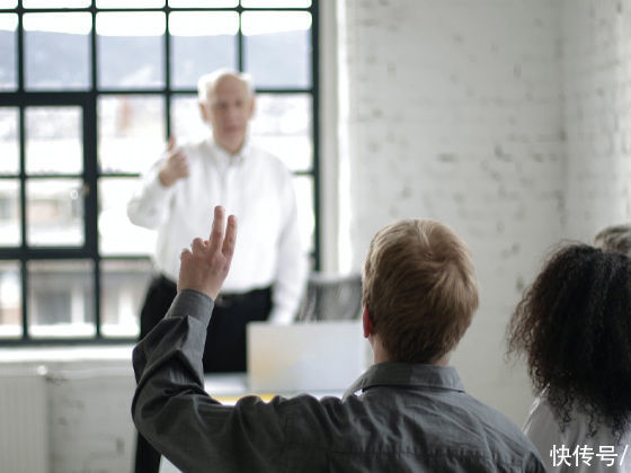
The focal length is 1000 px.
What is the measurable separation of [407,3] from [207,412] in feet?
11.7

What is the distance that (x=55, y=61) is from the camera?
16.3 feet

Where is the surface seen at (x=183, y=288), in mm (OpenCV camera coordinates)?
(-208, 82, 1578)

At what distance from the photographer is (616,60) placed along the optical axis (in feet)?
13.7

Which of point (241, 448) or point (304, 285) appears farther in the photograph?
point (304, 285)

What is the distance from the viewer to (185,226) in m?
4.36

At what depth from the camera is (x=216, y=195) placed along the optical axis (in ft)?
14.5

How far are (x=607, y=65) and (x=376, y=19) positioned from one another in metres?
1.10

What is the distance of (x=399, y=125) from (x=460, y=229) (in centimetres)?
57

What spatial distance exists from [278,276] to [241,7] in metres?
1.46

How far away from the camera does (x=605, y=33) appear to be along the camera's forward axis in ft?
14.0

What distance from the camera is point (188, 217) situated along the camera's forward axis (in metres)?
4.37

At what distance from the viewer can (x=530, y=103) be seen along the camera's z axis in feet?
15.8

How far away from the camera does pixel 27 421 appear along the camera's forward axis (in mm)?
4648

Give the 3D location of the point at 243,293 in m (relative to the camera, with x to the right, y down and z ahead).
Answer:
(-0.31, 0.25, 4.41)

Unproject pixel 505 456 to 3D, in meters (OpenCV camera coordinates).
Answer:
(0.29, 0.33, 1.52)

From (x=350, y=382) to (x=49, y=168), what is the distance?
2.43m

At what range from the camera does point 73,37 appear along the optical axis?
4971 mm

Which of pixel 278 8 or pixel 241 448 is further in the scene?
pixel 278 8

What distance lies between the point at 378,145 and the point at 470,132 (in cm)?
45

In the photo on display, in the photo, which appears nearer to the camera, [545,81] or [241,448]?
[241,448]
